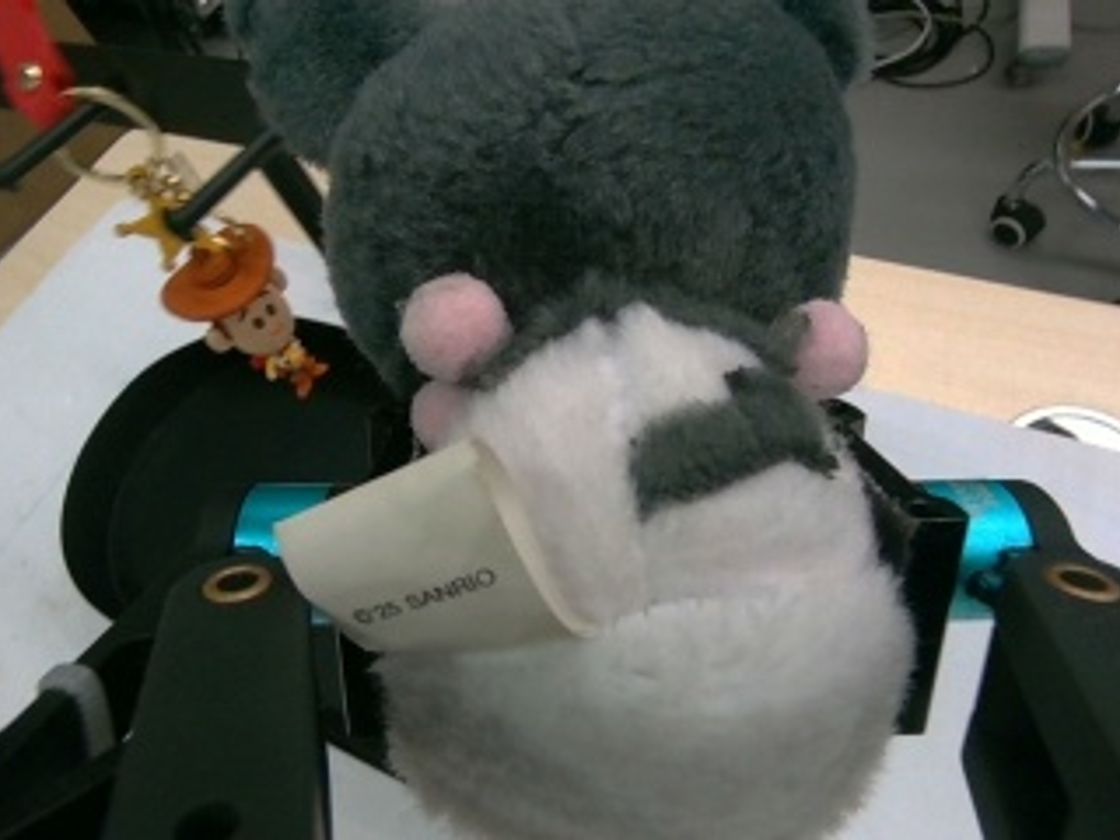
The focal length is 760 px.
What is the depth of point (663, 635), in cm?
6.2
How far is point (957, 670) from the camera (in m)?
0.246
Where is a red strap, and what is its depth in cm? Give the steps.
Position in the image: (36, 71)
Edges: (0, 69), (55, 48)
Apparent size = sqrt((55 - 0)^2 + (69 - 48)^2) = 59 px
Physical size: about 1.6 cm
Depth = focal length * physical size / apparent size = 760 * 1.6 / 59 = 20.6 cm
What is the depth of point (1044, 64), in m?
1.183
